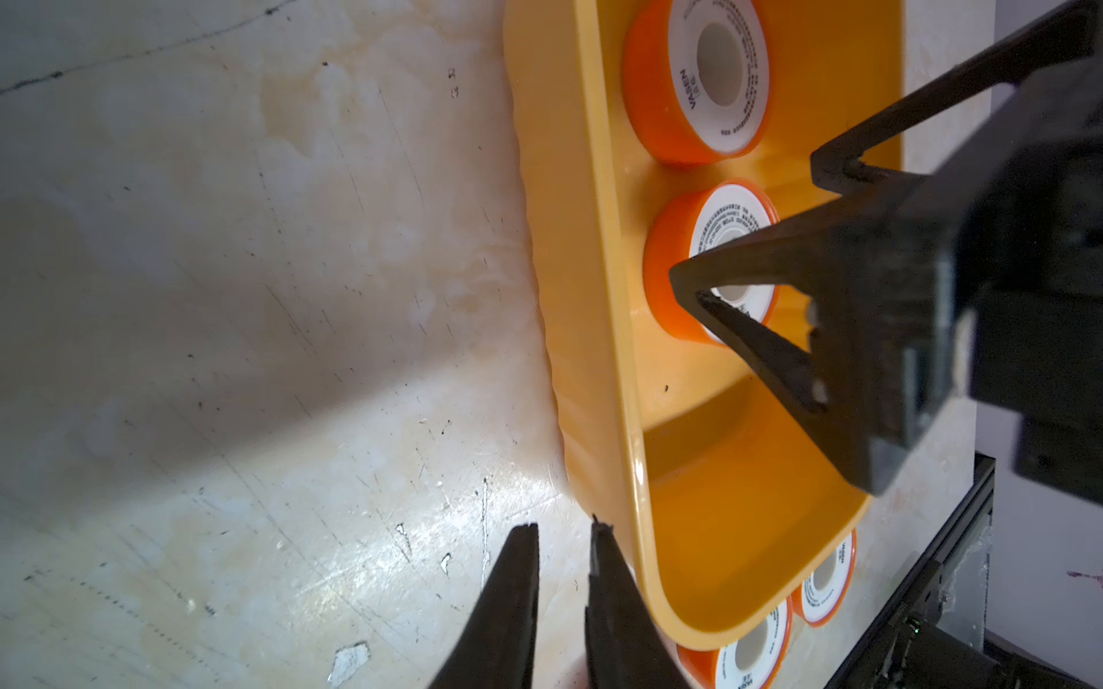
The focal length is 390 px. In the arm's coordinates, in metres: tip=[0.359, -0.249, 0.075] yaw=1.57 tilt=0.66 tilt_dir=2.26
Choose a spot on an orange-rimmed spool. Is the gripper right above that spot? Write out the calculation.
Orange-rimmed spool: pixel (695, 70)
Going straight down, the gripper lands at: (474, 465)
Gap right in the image ≈ 0.083 m
Gap up in the image ≈ 0.143 m
Image right, in the arm's axes = (cos(yaw), sin(yaw)) = (cos(1.57), sin(1.57)) = (0.001, 1.000)
Image up, in the arm's axes = (-sin(yaw), cos(yaw)) = (-1.000, 0.001)
Move = gap right * image right + gap up * image up = 0.083 * (0.001, 1.000) + 0.143 * (-1.000, 0.001) = (-0.143, 0.083) m
Goal = tip + move = (0.359, -0.249) + (-0.143, 0.083) = (0.216, -0.166) m
Distance to move = sqrt((-0.143)^2 + 0.083^2) = 0.165 m
Lined up (within 0.02 m)? 0.165 >= 0.02, so no
